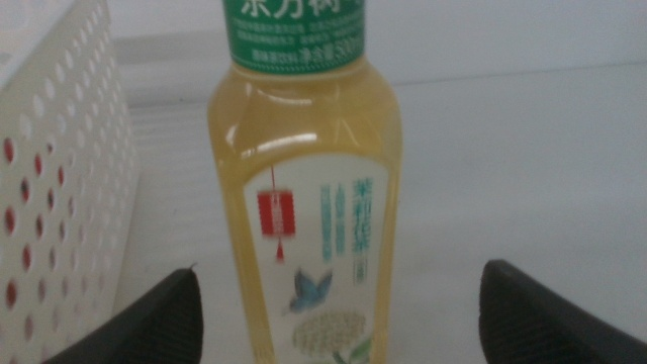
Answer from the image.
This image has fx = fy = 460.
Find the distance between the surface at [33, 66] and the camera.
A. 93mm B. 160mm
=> B
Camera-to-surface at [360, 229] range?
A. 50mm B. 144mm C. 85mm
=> B
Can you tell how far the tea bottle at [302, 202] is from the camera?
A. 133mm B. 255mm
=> A
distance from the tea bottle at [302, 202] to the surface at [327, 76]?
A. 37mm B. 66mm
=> A
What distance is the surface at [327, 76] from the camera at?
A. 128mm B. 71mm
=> A
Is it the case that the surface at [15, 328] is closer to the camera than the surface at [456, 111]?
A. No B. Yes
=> B
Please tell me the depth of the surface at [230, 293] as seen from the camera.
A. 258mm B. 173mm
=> A
